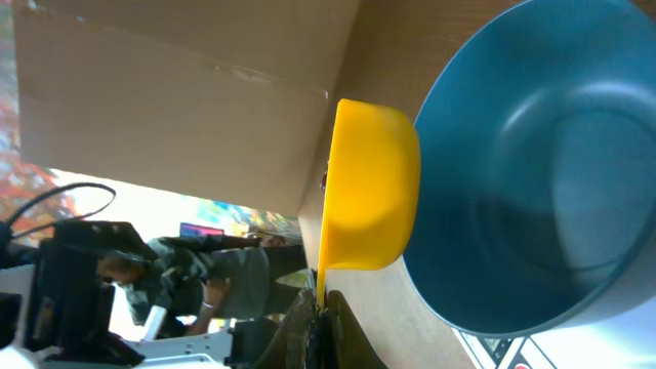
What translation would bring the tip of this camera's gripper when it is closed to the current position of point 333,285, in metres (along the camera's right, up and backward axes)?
(0.017, -0.160, -0.542)

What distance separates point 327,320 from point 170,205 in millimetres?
2666

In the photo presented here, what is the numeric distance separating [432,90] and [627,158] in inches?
4.54

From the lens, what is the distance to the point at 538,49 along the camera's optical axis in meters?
0.185

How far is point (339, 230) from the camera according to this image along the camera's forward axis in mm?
101

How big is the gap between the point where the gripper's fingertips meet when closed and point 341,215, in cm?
2.6

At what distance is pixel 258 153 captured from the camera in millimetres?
990

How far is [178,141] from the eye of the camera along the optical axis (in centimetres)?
94.1

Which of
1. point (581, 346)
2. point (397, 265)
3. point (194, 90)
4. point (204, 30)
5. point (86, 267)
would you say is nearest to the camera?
point (581, 346)

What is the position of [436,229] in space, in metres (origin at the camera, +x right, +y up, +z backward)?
(0.080, -0.033, -0.238)

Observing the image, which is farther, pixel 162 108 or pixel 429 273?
pixel 162 108

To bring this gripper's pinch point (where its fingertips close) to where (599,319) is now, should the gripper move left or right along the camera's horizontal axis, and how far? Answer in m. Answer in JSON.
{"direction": "right", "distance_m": 0.118}

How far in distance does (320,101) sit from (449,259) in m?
0.784

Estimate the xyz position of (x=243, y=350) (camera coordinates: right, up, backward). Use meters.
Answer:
(-0.123, -0.251, -0.500)

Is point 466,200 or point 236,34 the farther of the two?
point 236,34

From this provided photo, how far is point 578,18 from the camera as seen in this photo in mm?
148

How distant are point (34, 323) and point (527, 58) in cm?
42.9

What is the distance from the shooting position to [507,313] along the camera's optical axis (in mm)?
172

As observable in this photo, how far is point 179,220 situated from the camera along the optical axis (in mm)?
2541

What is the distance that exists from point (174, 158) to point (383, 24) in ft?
2.222

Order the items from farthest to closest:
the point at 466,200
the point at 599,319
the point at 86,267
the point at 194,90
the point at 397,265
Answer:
the point at 194,90 > the point at 397,265 > the point at 86,267 > the point at 466,200 > the point at 599,319

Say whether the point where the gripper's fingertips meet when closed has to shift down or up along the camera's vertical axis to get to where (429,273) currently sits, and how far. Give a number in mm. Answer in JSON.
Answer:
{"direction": "down", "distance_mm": 22}

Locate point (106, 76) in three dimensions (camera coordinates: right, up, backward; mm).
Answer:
(-561, 275, -846)

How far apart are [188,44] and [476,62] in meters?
0.814

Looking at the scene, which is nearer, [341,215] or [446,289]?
[341,215]

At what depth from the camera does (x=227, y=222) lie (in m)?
2.669

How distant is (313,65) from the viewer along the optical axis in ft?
2.946
